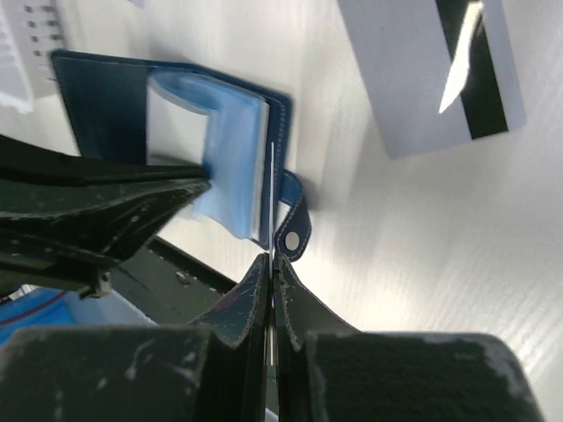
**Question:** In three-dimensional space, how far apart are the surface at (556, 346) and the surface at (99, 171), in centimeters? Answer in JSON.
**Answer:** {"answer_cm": 24.5}

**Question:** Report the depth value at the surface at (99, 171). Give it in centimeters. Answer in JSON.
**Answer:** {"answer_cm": 19.6}

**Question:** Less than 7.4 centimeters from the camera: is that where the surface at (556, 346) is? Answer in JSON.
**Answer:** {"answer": false}

